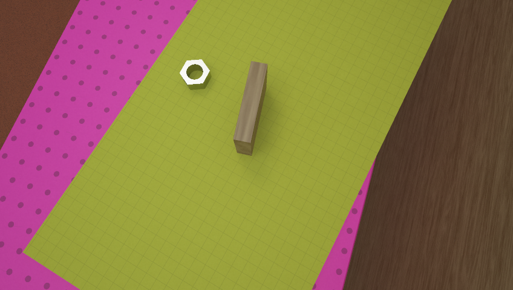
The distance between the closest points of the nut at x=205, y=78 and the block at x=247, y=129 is 0.06 metres.
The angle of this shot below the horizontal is 76°.
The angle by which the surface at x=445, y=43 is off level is 90°.
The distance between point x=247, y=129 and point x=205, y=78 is 0.13 metres.
